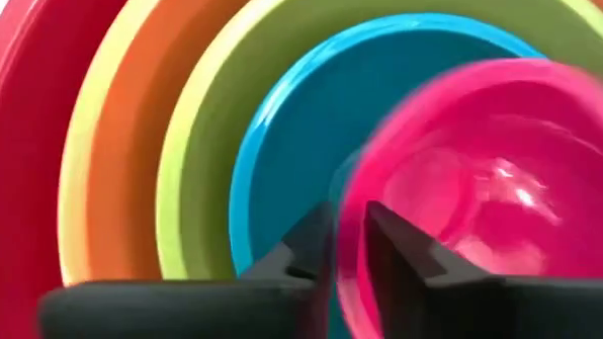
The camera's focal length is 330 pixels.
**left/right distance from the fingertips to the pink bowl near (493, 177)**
Approximately 5.8 cm to the right.

